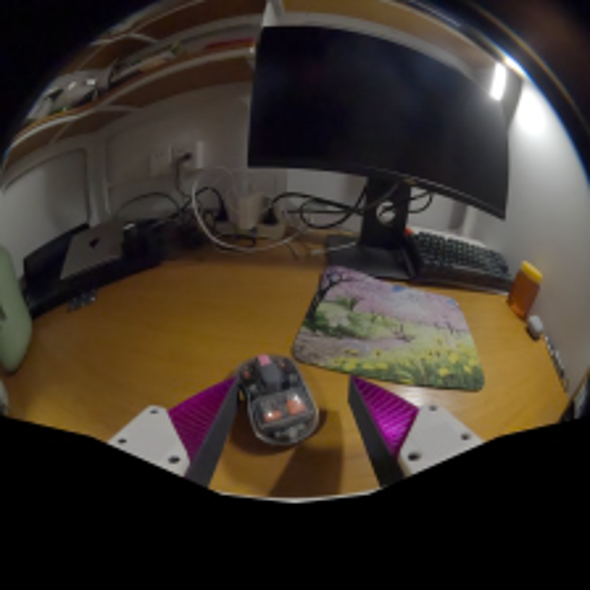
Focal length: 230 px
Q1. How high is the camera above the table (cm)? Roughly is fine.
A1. 20

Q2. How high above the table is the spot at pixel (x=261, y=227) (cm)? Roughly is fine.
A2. 3

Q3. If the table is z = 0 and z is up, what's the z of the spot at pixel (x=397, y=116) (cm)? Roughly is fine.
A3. 30

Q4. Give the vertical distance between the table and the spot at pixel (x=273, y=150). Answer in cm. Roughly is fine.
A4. 21

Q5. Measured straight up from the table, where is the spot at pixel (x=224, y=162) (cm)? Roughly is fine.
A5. 18

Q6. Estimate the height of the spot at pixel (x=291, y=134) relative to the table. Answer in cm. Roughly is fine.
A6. 24

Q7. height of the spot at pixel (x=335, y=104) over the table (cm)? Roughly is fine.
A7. 30

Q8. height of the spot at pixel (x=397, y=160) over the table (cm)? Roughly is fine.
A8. 22

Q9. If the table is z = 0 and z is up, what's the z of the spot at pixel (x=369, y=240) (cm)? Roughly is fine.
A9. 3

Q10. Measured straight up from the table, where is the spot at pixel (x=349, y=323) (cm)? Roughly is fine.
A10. 0

